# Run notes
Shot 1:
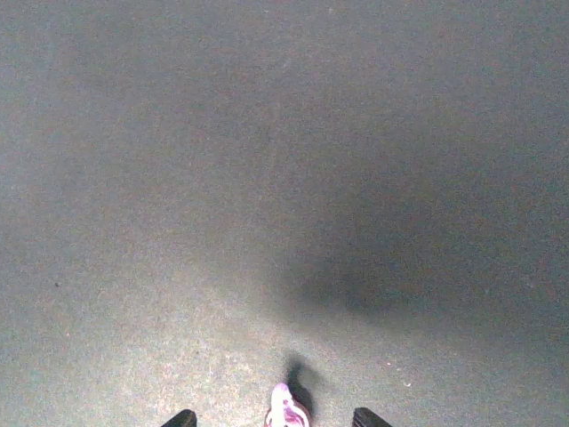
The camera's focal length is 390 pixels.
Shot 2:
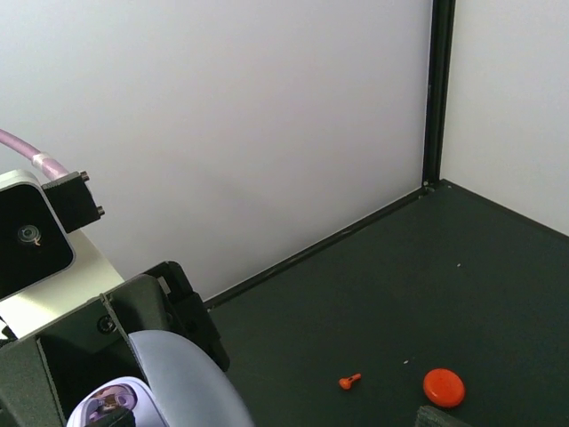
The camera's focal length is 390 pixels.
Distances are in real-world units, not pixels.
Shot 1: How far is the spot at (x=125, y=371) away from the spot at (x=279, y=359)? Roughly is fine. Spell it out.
Seven centimetres
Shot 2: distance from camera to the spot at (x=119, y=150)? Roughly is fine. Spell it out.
Fifty-seven centimetres
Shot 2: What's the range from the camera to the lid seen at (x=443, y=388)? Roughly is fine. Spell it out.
Fifty-one centimetres
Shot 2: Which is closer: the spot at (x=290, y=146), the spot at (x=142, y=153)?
The spot at (x=142, y=153)
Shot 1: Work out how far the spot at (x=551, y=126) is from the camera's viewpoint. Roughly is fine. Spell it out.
Fifteen centimetres
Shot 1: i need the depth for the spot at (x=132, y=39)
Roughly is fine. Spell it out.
Seventeen centimetres
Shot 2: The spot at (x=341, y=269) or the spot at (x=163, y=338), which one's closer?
The spot at (x=163, y=338)
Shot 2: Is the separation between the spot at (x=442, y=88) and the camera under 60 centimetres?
No
